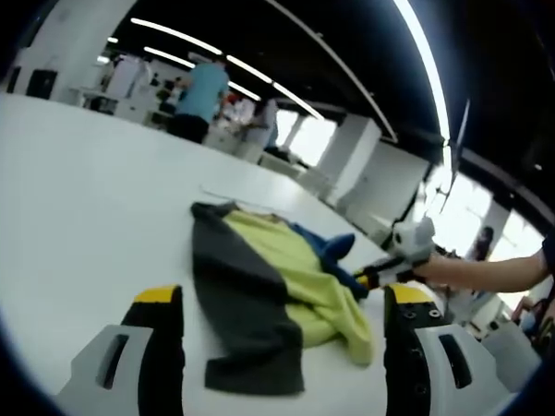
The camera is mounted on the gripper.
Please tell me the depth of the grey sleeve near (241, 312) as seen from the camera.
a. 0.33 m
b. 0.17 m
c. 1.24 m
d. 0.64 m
b
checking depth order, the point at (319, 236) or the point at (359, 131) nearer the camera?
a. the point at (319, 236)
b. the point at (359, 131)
a
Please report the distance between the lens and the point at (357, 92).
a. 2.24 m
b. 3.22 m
b
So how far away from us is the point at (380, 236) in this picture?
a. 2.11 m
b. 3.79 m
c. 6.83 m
a
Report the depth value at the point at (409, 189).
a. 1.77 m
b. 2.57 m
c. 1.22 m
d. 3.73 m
d
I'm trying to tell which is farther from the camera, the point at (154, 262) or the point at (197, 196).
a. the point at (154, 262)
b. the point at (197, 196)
b
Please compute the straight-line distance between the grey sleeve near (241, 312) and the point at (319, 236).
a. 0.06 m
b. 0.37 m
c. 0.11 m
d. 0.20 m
b
